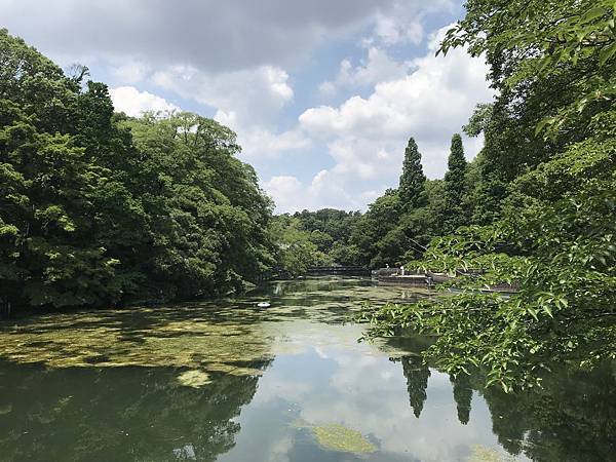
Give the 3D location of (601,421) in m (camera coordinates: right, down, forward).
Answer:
(5.16, 3.35, 7.83)

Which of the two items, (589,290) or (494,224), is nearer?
(589,290)

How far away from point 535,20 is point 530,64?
1.78 metres

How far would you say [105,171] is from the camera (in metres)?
22.8

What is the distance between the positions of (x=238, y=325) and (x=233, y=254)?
14.3m

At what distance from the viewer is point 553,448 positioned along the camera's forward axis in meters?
6.73

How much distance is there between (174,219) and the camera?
26.4 meters

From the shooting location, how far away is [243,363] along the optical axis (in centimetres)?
1179

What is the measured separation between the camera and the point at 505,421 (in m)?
8.19

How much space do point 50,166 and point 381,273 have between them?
3469 centimetres

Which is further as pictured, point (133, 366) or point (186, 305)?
point (186, 305)

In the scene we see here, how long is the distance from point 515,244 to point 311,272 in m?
62.5

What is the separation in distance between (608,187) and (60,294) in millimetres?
21755

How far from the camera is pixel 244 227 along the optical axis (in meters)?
32.7

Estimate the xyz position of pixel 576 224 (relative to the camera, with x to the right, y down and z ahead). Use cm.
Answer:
(201, -5, 333)

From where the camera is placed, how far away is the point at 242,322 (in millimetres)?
18453

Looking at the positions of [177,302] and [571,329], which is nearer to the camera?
[571,329]

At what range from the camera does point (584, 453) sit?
21.2 feet

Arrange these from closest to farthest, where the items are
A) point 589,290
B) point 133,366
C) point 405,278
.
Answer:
point 589,290, point 133,366, point 405,278

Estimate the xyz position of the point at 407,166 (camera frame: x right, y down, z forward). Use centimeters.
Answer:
(1312, -850, 5894)

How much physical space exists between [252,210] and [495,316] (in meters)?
39.8

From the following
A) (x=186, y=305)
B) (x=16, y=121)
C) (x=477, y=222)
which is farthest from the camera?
(x=477, y=222)

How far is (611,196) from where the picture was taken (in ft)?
9.41
